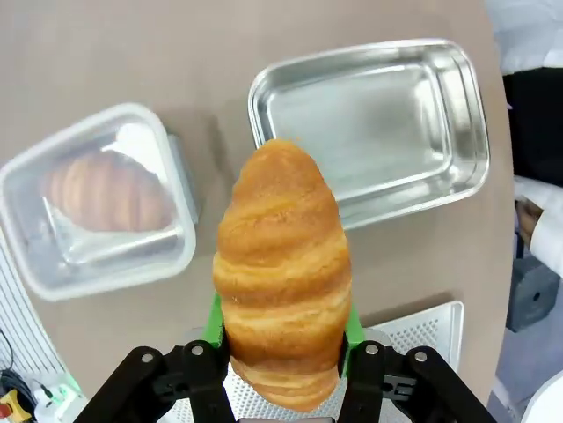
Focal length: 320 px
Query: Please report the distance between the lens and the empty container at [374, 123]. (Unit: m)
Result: 0.264 m.
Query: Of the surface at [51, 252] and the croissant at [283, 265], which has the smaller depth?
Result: The croissant at [283, 265].
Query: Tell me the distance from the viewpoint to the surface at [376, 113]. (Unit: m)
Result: 0.261 m.
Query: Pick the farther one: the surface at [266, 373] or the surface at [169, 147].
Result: The surface at [169, 147].
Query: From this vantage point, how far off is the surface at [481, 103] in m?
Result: 0.210 m.
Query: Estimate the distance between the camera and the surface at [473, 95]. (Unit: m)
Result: 0.212 m.
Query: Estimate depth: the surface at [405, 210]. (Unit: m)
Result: 0.234 m.
